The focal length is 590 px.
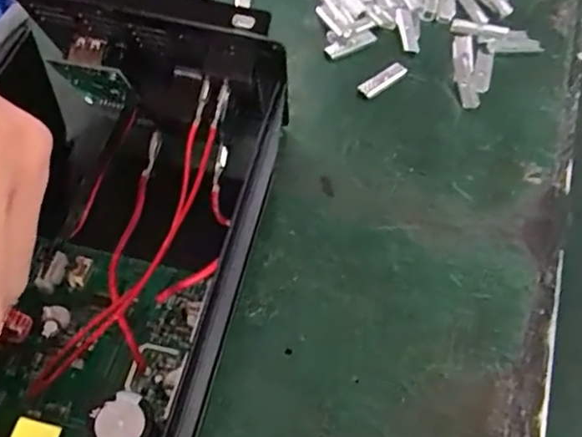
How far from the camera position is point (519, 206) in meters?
0.261

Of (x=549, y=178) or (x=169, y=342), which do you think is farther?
(x=549, y=178)

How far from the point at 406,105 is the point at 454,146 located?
0.109ft

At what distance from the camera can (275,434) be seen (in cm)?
20.2

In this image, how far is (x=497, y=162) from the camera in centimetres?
27.9

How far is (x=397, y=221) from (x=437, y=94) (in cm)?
8.6

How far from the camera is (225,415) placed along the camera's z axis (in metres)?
0.204

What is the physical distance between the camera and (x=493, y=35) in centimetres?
32.4

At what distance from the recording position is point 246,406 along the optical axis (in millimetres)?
206

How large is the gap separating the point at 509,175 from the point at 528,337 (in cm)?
7.9

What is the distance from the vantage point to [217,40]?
19.8 cm

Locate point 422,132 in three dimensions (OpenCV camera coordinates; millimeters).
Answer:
(64, -42, 288)

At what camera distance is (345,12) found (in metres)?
0.328

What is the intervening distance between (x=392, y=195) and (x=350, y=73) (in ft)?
0.260

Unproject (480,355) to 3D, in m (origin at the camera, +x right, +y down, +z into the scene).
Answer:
(0.072, 0.052, 0.224)

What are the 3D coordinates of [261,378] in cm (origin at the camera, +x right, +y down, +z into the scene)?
(-1.1, 5.8, 21.4)

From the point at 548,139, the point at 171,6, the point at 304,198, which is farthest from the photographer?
the point at 548,139

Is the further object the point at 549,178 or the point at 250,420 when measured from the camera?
the point at 549,178

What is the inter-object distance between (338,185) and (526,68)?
0.134 meters

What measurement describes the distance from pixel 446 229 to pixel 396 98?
0.267ft

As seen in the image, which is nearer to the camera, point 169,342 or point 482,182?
point 169,342

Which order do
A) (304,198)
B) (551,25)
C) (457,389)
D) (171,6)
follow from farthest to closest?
1. (551,25)
2. (304,198)
3. (457,389)
4. (171,6)

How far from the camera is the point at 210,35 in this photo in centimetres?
19.8
